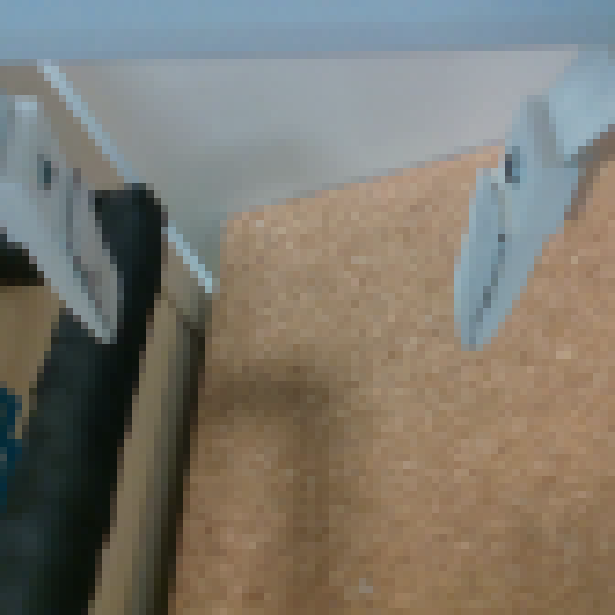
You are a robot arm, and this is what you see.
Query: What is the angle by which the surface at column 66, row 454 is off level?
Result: 31°
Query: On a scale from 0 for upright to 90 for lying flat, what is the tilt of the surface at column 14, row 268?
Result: 8°
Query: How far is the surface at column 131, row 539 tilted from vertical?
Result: 2°
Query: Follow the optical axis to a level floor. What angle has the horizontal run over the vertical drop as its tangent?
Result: 45°
